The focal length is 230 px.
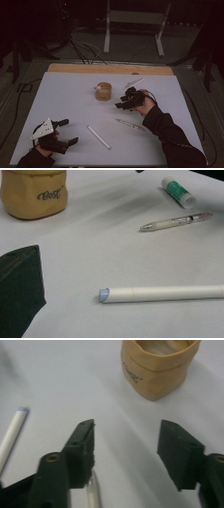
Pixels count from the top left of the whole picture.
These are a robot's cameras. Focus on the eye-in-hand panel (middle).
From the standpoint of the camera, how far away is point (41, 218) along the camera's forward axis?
30.4 centimetres

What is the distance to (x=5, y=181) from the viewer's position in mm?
275

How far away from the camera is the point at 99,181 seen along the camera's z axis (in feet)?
1.44

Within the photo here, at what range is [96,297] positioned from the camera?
0.676 feet

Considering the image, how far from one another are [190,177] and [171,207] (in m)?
0.21

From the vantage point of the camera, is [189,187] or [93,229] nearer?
[93,229]

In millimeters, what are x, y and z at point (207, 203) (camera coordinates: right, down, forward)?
(186, -97, 418)

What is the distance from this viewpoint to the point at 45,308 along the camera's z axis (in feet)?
0.62

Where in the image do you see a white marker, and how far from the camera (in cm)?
[170,292], 20.7 cm

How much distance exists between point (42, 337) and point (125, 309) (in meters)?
0.07

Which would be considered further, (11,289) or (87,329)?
(87,329)

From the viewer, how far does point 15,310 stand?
75 mm

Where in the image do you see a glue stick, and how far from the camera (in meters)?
[178, 192], 0.391 meters

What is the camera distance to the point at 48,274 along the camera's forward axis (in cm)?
22.3

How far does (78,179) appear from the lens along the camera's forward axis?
0.43 metres

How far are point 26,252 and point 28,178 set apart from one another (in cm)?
20.9

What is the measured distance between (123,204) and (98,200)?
4.3cm

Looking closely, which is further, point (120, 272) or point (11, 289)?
point (120, 272)

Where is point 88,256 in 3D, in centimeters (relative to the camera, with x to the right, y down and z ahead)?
(-2.5, 0.3, 25.1)
